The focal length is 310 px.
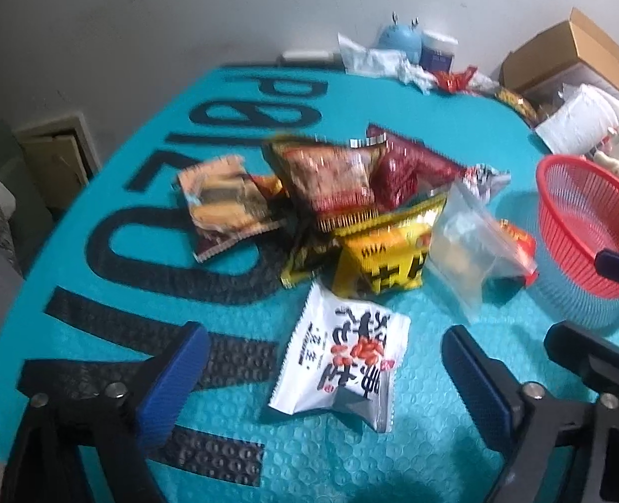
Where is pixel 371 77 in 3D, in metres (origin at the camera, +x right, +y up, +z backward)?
(0.107, 0.306, -0.470)

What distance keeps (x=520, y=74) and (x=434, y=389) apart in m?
0.630

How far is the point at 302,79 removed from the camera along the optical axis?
1.460 feet

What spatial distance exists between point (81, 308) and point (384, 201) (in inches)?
9.05

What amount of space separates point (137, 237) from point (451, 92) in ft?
1.678

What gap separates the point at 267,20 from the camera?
477 millimetres

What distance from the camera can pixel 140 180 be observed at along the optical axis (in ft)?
0.855

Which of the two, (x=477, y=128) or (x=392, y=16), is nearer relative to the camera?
(x=477, y=128)

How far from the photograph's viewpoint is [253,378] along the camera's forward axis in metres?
0.158

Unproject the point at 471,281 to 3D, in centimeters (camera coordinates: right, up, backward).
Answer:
(10.6, -2.0, -18.2)

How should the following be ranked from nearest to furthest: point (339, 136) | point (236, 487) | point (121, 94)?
point (236, 487)
point (339, 136)
point (121, 94)

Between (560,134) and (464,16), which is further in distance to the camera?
(464,16)

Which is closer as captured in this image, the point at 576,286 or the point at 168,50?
the point at 576,286

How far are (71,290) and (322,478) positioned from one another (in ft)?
0.677

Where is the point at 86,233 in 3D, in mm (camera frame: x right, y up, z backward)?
(-191, 14, -212)

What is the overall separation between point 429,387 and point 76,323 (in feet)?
0.752

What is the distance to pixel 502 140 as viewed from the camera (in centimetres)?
35.5

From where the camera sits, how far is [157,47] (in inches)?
19.83

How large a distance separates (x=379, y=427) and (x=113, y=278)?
196mm

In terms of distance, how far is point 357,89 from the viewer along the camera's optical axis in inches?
16.77

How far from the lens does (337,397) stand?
13.3 cm

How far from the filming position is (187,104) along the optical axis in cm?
37.1

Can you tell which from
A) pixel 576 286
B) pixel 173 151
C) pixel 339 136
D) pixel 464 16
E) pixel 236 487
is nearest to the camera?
pixel 236 487
